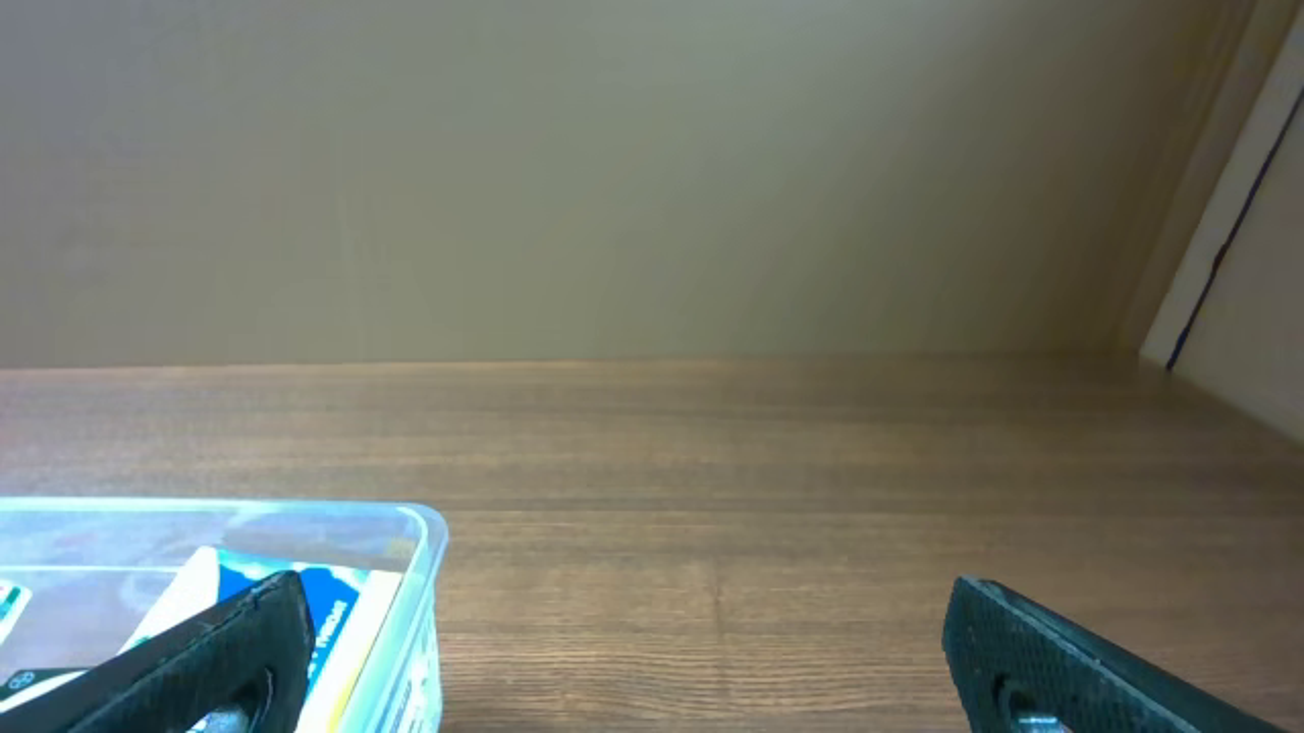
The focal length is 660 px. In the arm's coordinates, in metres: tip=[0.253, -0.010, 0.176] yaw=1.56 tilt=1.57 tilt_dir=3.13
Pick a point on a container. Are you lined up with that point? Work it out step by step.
Container: at (92, 550)
Spot straight below the gripper: below the image
Error right in the image ≈ -0.227 m
Error up in the image ≈ 0.138 m
Image right, in the arm's axes = (cos(yaw), sin(yaw)) = (cos(1.56), sin(1.56)) = (0.011, 1.000)
Image up, in the arm's axes = (-sin(yaw), cos(yaw)) = (-1.000, 0.011)
Move = error right × image right + error up × image up = -0.227 × (0.011, 1.000) + 0.138 × (-1.000, 0.011) = (-0.140, -0.225) m
New position = tip + move = (0.253, -0.010) + (-0.140, -0.225) = (0.113, -0.235) m
Length of the move = √((-0.140)² + (-0.225)²) = 0.265 m
Lined up (within 0.02 m)? 0.265 ≥ 0.02, so no
